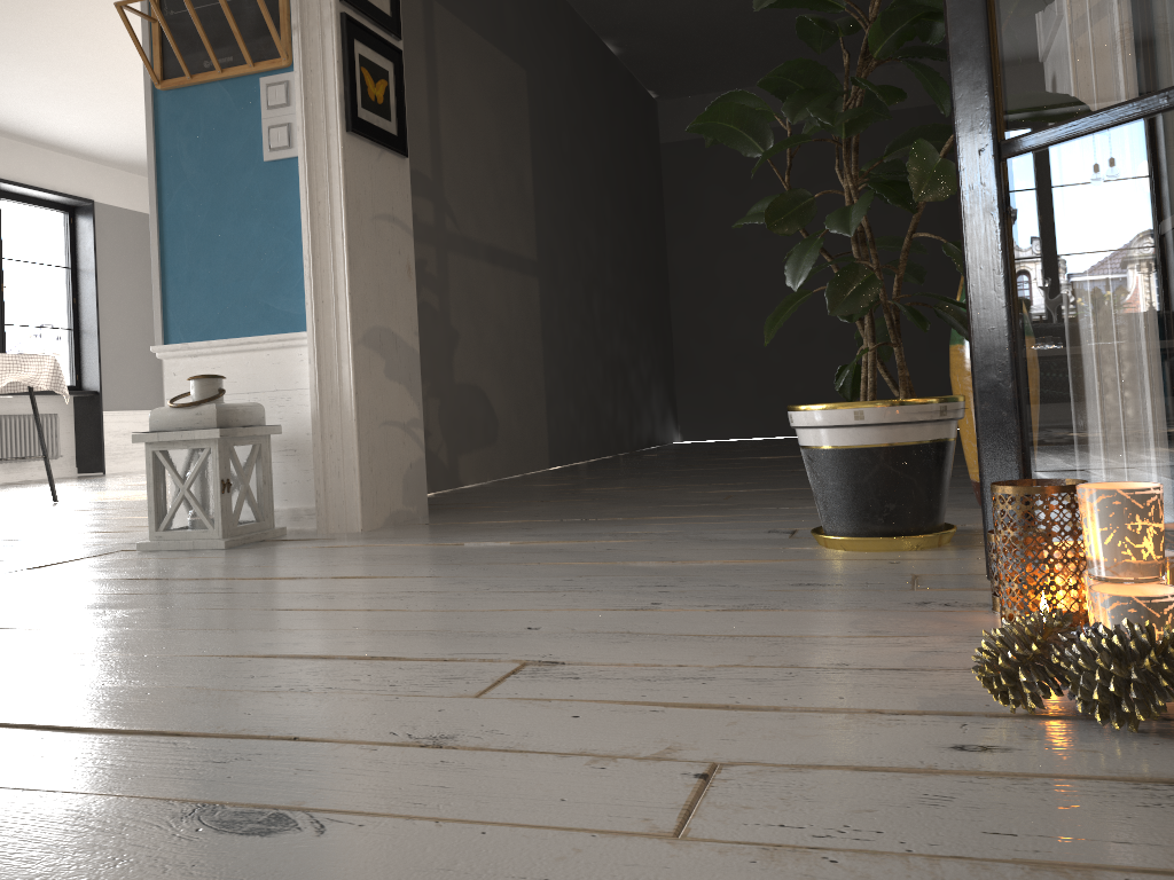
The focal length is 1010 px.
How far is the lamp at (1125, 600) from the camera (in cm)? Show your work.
Edge pixels: (1088, 600), (1173, 608)
True size ≈ 9.3 cm
Size in the image = √((1173 − 1088)² + (608 − 600)²) = 85 px
Depth = focal length × true size / size in the image = 1010 × 9.3 / 85 = 110.5 cm
